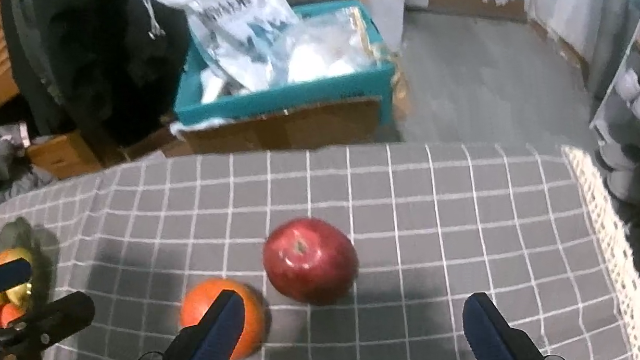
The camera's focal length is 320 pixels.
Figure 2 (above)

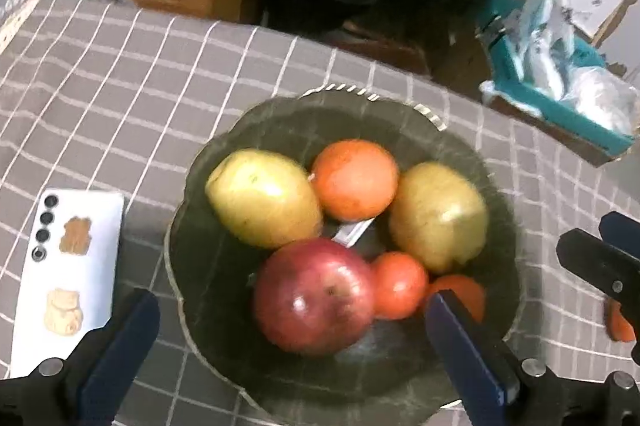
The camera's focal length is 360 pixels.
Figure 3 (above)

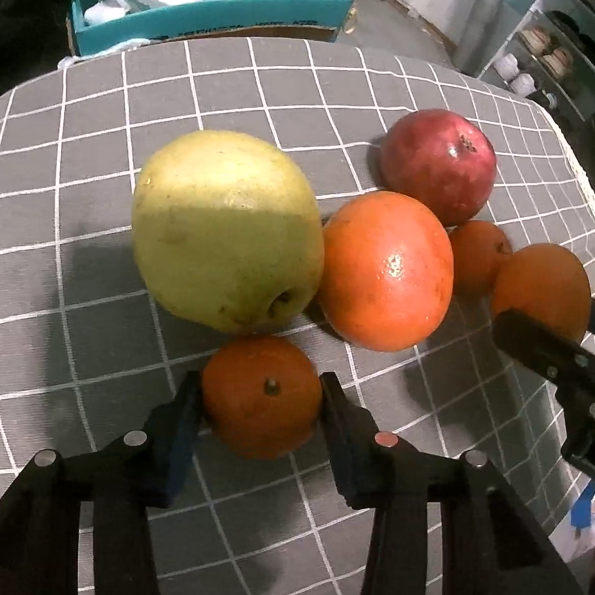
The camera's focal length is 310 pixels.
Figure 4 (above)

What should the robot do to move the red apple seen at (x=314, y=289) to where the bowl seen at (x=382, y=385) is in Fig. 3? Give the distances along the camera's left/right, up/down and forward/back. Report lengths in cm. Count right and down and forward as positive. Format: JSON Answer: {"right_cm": 5.2, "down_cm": 8.5, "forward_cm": 3.8}
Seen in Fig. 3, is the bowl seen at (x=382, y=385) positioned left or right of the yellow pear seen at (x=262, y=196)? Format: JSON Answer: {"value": "right"}
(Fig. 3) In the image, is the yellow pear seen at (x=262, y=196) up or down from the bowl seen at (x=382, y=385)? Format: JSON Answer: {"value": "up"}
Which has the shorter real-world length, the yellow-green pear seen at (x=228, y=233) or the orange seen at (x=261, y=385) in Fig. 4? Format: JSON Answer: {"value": "orange"}
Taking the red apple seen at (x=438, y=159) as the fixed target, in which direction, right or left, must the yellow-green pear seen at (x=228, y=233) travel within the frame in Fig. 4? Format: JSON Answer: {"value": "right"}
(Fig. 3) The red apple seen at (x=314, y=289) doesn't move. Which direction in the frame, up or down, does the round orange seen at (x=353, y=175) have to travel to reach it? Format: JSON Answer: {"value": "down"}
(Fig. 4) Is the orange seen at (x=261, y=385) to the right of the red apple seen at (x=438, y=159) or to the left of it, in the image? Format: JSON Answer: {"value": "left"}
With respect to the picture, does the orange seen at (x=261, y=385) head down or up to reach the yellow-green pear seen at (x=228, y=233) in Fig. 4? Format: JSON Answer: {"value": "up"}
